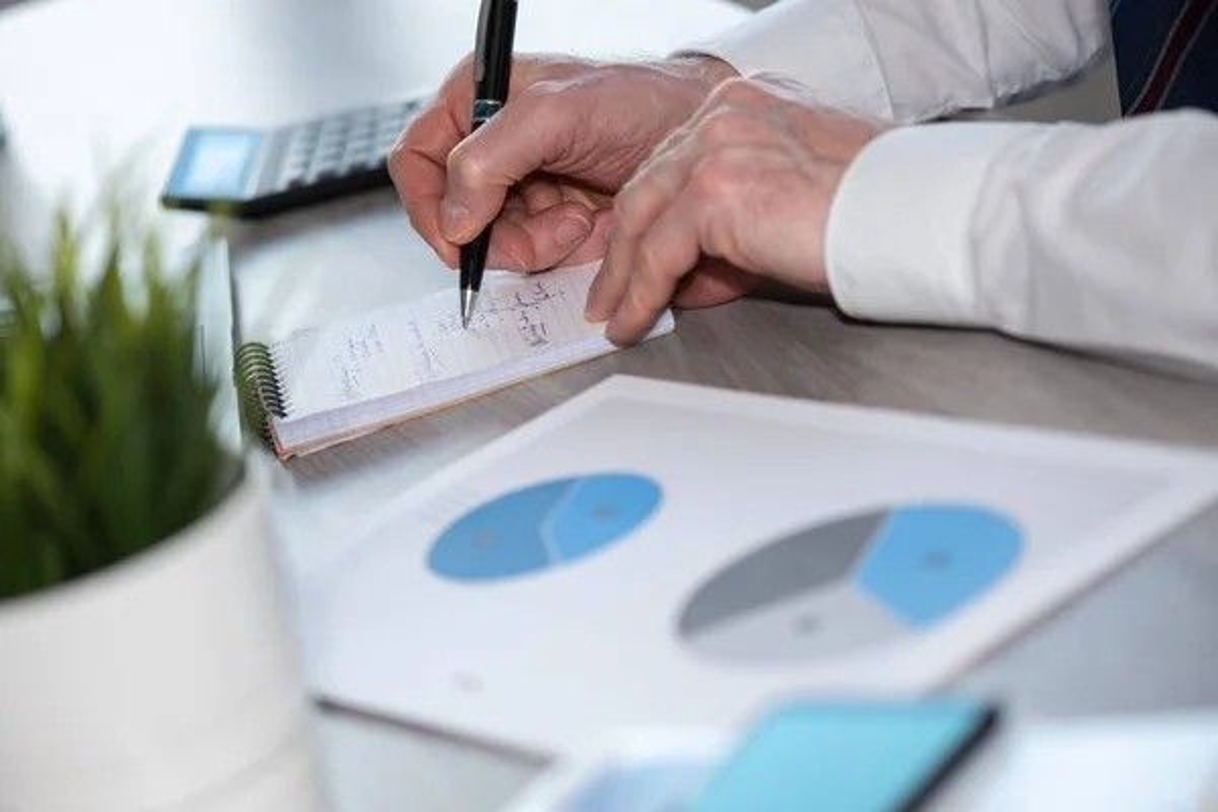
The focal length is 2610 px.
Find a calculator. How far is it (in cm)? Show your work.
Pixel: (287, 161)
Edge pixels: (163, 191), (427, 100)
Apparent span = √((427 - 163)² + (191 - 100)²) = 279 px
Actual span ≈ 10.7 cm
Distance = focal length · actual span / apparent span = 2610 · 10.7 / 279 = 100.1 cm
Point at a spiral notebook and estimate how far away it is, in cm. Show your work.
Pixel: (419, 358)
Edge pixels: (244, 407), (670, 313)
Apparent span = √((670 - 244)² + (407 - 313)²) = 436 px
Actual span ≈ 13.4 cm
Distance = focal length · actual span / apparent span = 2610 · 13.4 / 436 = 80.2 cm
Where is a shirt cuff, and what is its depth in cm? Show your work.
Pixel: (914, 224)
Edge pixels: (873, 319), (959, 122)
Apparent span = √((959 - 873)² + (319 - 122)²) = 215 px
Actual span ≈ 6.2 cm
Distance = focal length · actual span / apparent span = 2610 · 6.2 / 215 = 75.3 cm
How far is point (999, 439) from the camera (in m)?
0.688
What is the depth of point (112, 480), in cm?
55.6
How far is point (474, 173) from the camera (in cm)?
84.7
